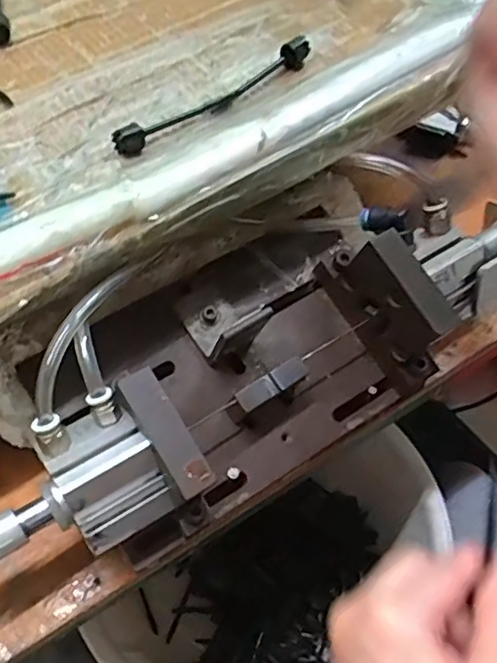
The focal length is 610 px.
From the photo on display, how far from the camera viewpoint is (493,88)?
0.943 ft

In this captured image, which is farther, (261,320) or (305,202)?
(305,202)

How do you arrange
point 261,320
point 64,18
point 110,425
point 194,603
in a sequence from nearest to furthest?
point 110,425 < point 261,320 < point 64,18 < point 194,603

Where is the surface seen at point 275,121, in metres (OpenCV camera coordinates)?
(0.014, -0.120, 0.372)

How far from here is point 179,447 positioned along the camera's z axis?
305mm

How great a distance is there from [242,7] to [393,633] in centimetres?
44.0

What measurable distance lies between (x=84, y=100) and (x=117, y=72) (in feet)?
0.12

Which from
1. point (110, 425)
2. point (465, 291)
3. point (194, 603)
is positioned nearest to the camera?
point (110, 425)

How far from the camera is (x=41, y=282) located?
31.1cm

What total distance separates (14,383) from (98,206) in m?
0.13

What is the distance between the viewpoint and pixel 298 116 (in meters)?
0.38

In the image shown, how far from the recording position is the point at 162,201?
338mm

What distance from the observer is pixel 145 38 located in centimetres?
45.0

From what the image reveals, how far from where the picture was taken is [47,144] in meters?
0.38

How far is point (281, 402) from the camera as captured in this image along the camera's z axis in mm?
399

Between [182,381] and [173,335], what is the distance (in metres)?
0.03

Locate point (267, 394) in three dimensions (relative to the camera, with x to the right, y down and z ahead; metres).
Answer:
(0.010, 0.039, 0.368)

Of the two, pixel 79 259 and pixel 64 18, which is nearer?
pixel 79 259

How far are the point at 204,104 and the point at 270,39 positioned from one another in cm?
8.5

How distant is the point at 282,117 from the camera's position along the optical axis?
0.38 meters

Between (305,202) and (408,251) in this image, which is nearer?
(408,251)

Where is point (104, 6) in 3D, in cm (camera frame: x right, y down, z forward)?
(-10.7, -23.6, 46.7)

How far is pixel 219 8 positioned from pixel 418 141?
0.22m
